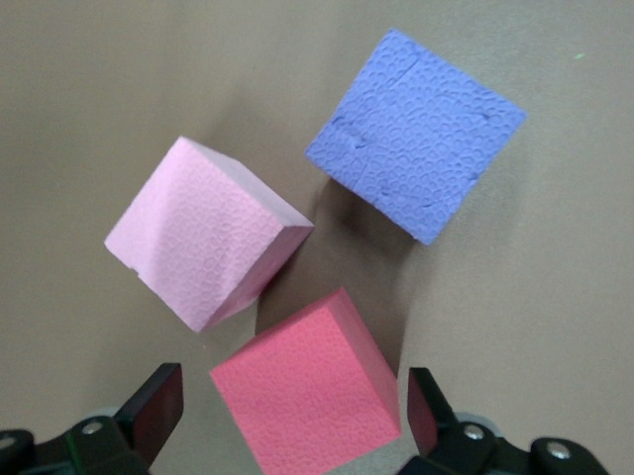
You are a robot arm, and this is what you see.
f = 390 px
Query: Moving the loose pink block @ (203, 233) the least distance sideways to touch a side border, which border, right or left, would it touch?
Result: left
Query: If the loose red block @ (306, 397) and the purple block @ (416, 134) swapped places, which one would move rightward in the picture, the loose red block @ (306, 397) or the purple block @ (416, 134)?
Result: the loose red block
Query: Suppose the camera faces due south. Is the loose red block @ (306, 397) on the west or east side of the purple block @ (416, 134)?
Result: east
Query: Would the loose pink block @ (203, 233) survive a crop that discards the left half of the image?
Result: no
